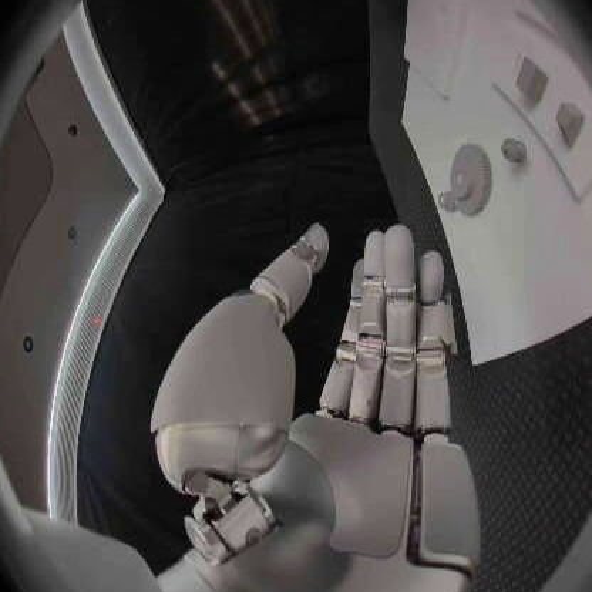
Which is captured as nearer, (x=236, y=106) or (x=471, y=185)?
(x=471, y=185)

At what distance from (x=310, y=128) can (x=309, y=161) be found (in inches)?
8.65

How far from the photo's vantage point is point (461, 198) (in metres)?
0.14

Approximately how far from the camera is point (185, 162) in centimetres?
139.6

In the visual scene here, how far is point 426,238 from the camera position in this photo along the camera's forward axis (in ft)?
0.88

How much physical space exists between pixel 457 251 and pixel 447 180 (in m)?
0.07

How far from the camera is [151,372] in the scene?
857mm

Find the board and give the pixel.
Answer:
(535,289)

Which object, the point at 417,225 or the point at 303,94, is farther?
the point at 303,94

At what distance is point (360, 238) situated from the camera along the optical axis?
786 millimetres

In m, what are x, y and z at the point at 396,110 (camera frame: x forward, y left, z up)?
(0.289, -0.192, 0.299)

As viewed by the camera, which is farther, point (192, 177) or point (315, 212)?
point (192, 177)

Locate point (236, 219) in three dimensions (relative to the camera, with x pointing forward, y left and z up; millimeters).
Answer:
(1048, 334, 343)

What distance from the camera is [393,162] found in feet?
1.20

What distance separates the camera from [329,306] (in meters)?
0.67

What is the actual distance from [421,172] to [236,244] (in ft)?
2.91

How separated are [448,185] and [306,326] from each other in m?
0.54

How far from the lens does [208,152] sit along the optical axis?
1314mm
